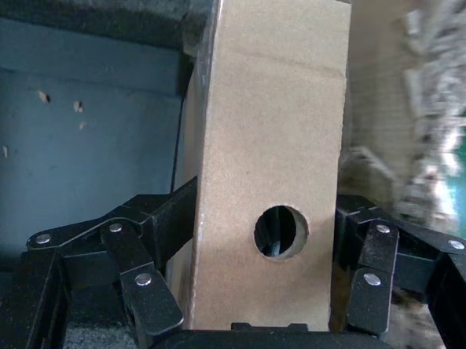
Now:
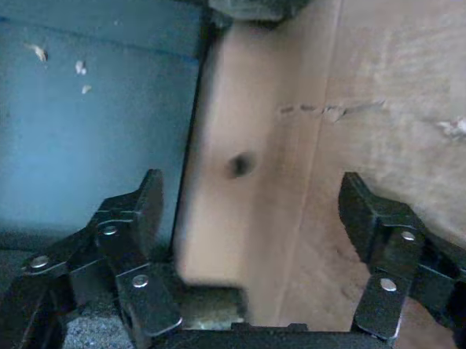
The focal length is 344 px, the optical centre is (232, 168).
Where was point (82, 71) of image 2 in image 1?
[79, 110]
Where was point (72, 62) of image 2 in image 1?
[70, 103]
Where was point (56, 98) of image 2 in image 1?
[57, 135]
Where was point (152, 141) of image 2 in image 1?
[143, 168]
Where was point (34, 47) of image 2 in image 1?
[38, 92]
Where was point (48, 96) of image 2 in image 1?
[50, 133]
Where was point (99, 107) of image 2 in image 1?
[95, 141]
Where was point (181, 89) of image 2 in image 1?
[166, 121]
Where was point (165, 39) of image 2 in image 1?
[150, 80]
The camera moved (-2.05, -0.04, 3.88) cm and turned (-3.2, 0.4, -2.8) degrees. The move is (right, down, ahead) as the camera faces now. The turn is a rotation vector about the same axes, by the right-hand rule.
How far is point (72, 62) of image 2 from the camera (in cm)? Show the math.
Match in image 1: (70, 103)
Lens distortion: small
With the camera's turn undone = (70, 103) rotated by (3.2, -0.4, 2.8) degrees = (69, 75)
Shift in y = 75 − 62 = 13 px
Pixels from centre = 75 − 168 = -93 px
Depth = (focal length × move down − pixels from centre × move ahead) / shift = (344 × (-0.04) − (-93) × 3.88) / 13 = (-13.76 − (-360.84)) / 13 = 347.08 / 13 = 26.7 cm
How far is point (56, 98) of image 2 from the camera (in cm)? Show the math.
Match in image 1: (57, 135)
Lens distortion: small
With the camera's turn undone = (57, 135) rotated by (3.2, -0.4, 2.8) degrees = (55, 107)
Shift in y = 107 − 98 = 9 px, too small to triangulate
Depth ≈ 27.9 cm
